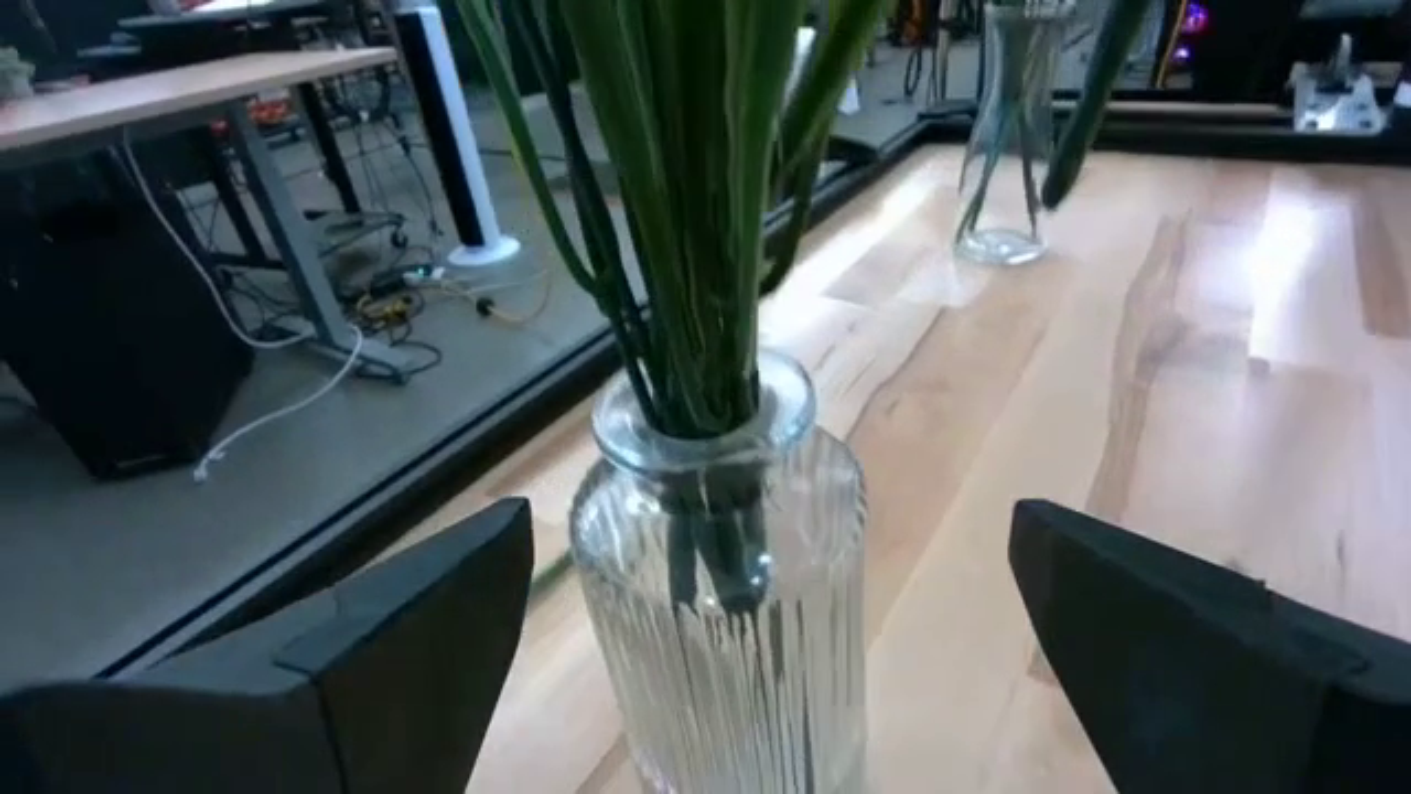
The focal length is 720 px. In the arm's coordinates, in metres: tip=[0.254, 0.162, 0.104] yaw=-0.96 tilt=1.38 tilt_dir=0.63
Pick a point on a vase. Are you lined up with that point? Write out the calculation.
Vase: pixel (717, 519)
Going straight down, the gripper lands at: (777, 527)
Offset right in the picture ~ -0.009 m
Offset up in the picture ~ -0.004 m
Picture right, in the arm's axes = (cos(yaw), sin(yaw)) = (cos(-0.96), sin(-0.96)) = (0.574, -0.819)
Picture up, in the arm's axes = (-sin(yaw), cos(yaw)) = (0.819, 0.574)
Move = offset right * picture right + offset up * picture up = -0.009 * (0.574, -0.819) + (-0.004) * (0.819, 0.574) = (-0.008, 0.005) m
New position = tip + move = (0.254, 0.162) + (-0.008, 0.005) = (0.246, 0.167) m
Distance to move = sqrt((-0.008)**2 + 0.005**2) = 0.009 m
Lined up (within 0.02 m)? 0.009 < 0.02, so yes
